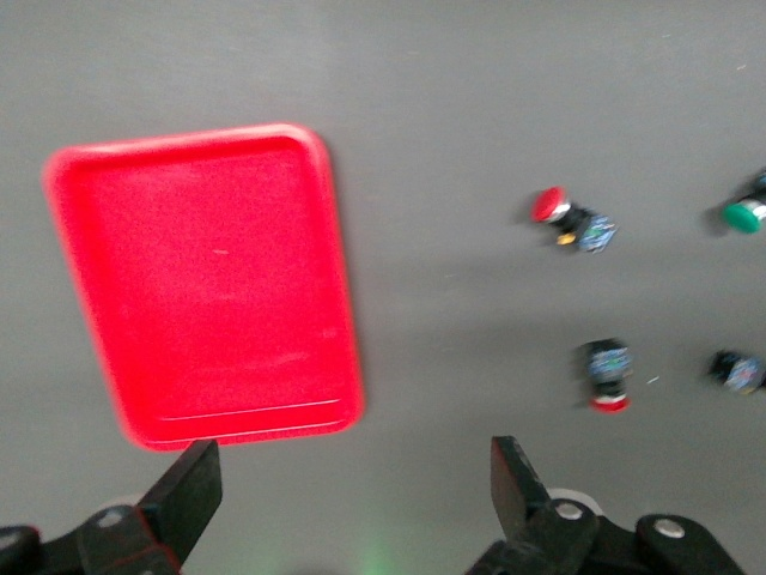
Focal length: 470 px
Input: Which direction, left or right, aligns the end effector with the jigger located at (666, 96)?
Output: Not in frame.
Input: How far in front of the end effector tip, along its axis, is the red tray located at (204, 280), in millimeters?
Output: About 334 mm.
